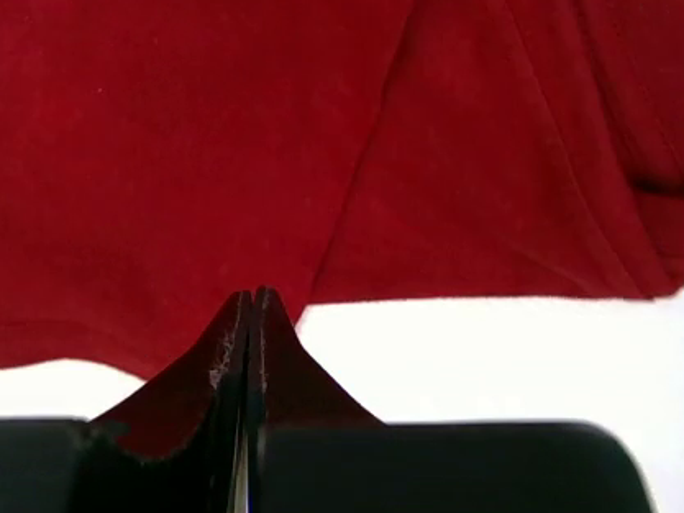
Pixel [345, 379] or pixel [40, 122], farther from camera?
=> pixel [345, 379]
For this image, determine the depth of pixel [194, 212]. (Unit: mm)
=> 199 mm
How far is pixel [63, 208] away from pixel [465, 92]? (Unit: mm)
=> 128 mm
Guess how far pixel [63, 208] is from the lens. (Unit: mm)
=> 200 mm
